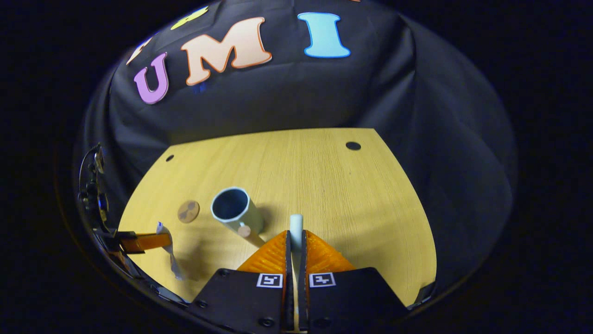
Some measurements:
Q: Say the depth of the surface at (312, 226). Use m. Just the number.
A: 0.274
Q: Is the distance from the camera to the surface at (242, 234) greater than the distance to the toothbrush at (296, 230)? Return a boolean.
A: true
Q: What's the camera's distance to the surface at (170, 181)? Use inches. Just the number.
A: 16.7
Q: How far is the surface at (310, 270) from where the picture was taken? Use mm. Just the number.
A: 73
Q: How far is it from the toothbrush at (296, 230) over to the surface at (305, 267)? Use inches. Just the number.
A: 2.0
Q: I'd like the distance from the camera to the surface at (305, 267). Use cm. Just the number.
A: 7.6
